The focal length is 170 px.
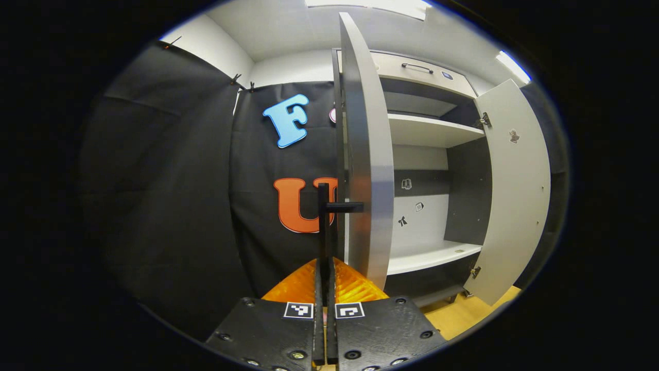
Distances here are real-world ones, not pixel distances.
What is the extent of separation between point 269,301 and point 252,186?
2.598ft

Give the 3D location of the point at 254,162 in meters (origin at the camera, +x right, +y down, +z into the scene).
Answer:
(-0.373, -0.147, 0.775)

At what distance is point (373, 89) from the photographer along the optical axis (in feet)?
0.37

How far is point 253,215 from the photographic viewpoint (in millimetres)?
767

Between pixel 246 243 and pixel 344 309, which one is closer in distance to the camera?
pixel 344 309

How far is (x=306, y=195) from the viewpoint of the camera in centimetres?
78.7

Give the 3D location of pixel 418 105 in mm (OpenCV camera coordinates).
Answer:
(345, -352, 486)

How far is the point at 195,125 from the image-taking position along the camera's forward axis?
1.638 feet

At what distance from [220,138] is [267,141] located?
0.822 ft

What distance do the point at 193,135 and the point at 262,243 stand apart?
0.69 metres

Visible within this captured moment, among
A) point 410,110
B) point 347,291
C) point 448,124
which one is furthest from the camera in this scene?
point 410,110

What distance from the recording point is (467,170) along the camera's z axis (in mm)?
445

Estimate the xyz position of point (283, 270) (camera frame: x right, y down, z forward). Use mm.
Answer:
(-242, 516, 779)

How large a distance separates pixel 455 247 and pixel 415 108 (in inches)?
24.45

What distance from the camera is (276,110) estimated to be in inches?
30.83

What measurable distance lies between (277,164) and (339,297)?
2.561ft

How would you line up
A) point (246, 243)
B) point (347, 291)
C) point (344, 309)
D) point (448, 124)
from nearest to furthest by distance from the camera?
point (344, 309)
point (347, 291)
point (448, 124)
point (246, 243)

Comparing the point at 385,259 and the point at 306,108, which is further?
the point at 306,108

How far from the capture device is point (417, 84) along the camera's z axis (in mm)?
333

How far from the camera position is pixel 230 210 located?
0.75m

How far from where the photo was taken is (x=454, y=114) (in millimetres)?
446

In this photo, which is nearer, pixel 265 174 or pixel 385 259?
pixel 385 259

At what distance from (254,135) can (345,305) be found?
90.7 cm
